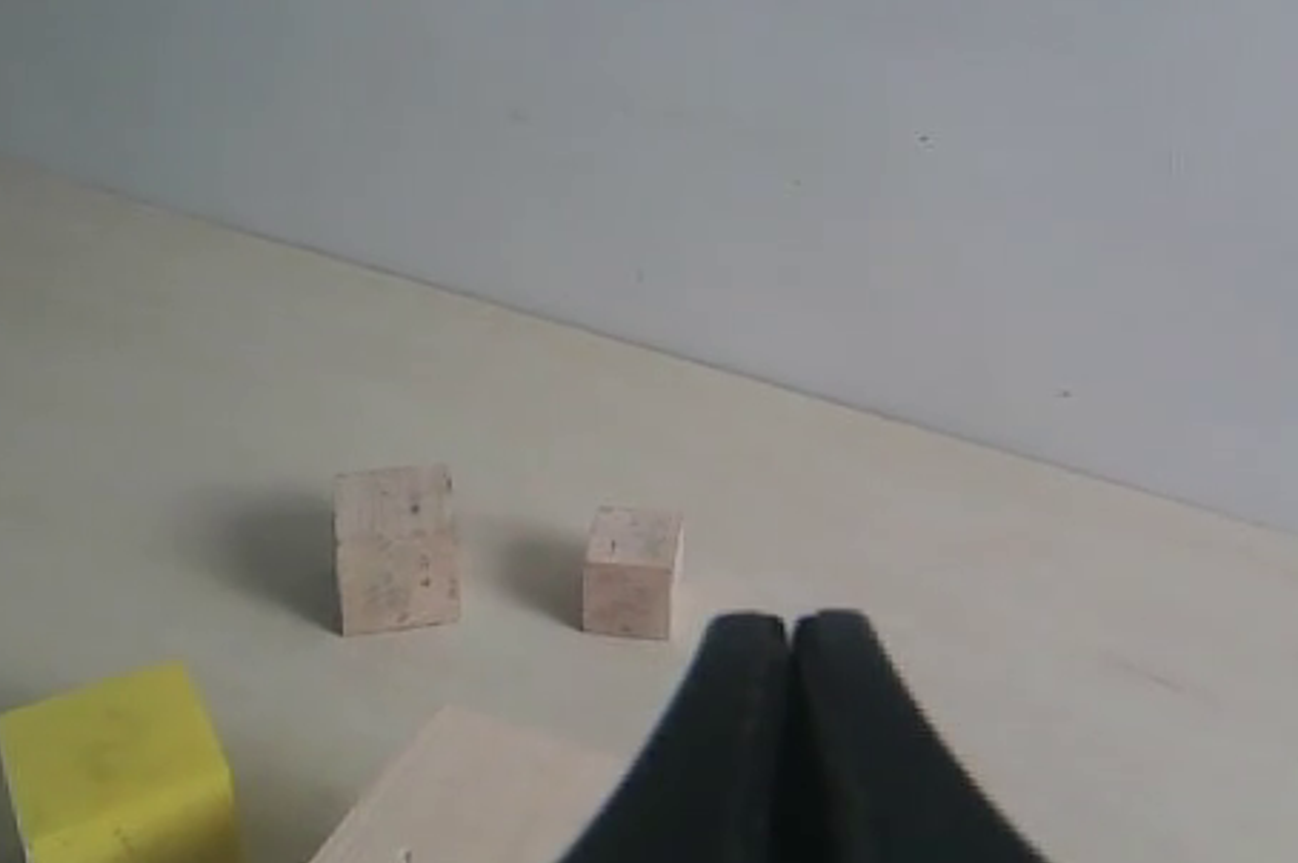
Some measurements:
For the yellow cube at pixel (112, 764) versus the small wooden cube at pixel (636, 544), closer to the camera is the yellow cube.
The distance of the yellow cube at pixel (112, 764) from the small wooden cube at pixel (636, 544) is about 22 cm.
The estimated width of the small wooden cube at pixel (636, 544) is 4 cm.
